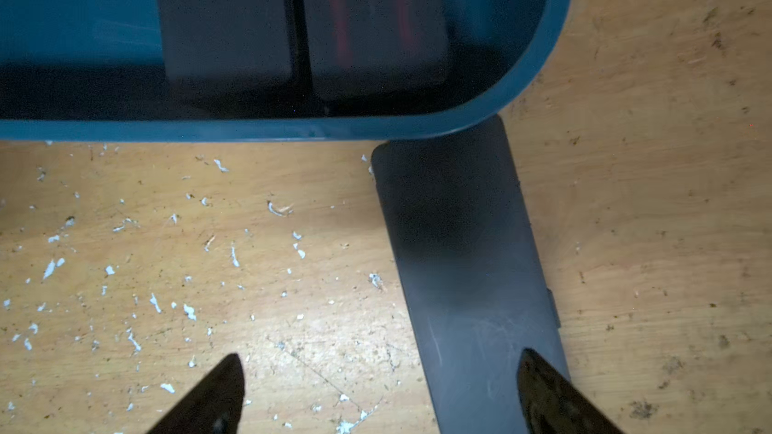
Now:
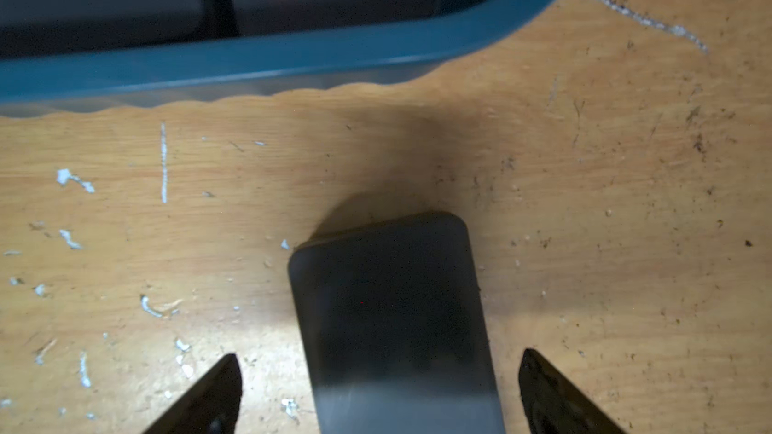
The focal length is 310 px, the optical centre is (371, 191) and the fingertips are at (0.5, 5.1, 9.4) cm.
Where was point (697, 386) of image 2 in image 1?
[731, 258]
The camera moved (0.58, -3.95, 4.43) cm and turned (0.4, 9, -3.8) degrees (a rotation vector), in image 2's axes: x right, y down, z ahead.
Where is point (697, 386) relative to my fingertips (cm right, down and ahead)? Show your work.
Match in image 1: (731, 258)
Lens distortion: small
Corrected for the turn = (731, 258) rotated by (-0.4, -9, 3.8) degrees = (630, 269)
Parallax in y = 269 - 386 = -117 px
Pixels from centre = 269 - 191 = 78 px
Depth = (focal length * move down - pixels from centre * move ahead) / parallax = (310 * (-3.95) - 78 * 4.43) / (-117) = (-1224.5 - 345.54) / (-117) = -1570.04 / (-117) = 13.4 cm
Right of the camera: about 14.2 cm
Down from the camera: about 7.9 cm
From the fingertips = (right, down, depth) - fingertips = (14.2, 7.9, 13.4) - (0.5, 5.1, 9.4) = (13.7, 2.8, 4.0) cm
Would closing now pinch that exact spot? no
